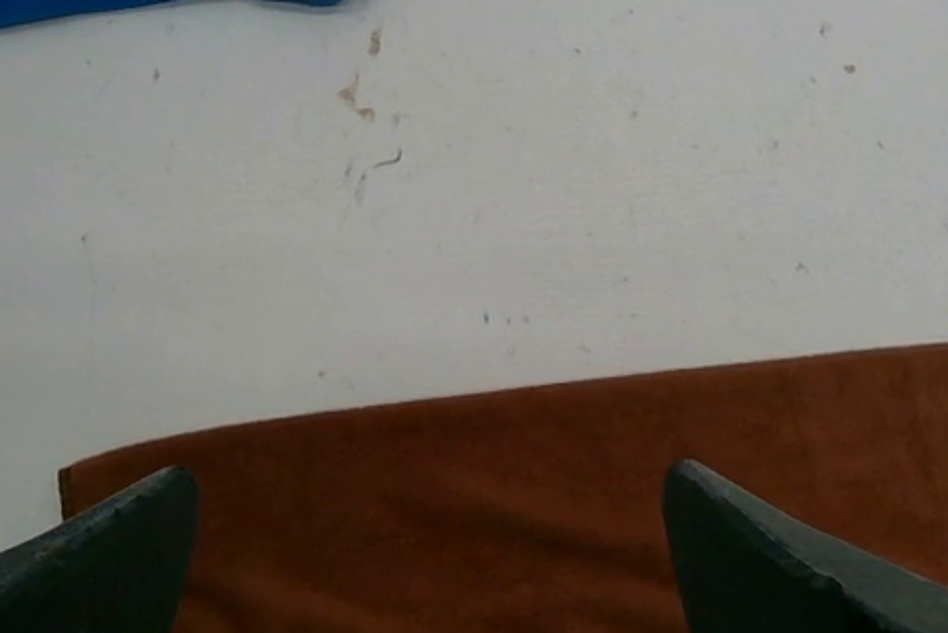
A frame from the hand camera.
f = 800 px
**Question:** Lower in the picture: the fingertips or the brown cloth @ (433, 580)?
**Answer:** the brown cloth @ (433, 580)

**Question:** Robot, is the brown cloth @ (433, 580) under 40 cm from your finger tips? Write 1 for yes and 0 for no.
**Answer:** 1

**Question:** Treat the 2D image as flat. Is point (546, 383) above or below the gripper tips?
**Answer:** above

